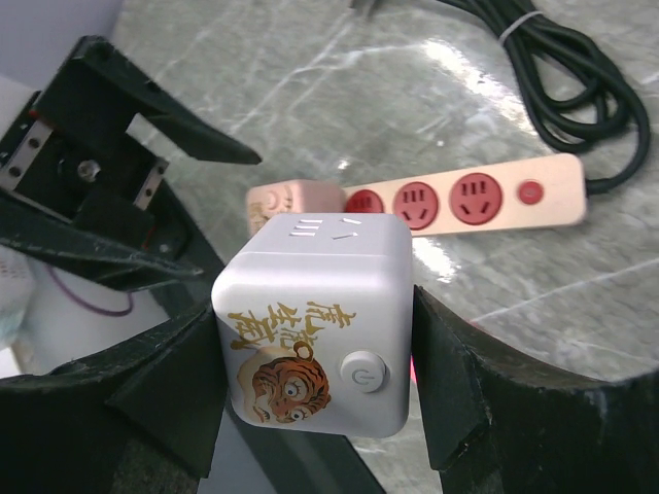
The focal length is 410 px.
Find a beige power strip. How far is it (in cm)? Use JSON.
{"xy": [536, 192], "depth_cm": 26.2}
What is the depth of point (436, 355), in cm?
10.4
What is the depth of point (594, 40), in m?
0.268
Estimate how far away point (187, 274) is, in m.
0.244
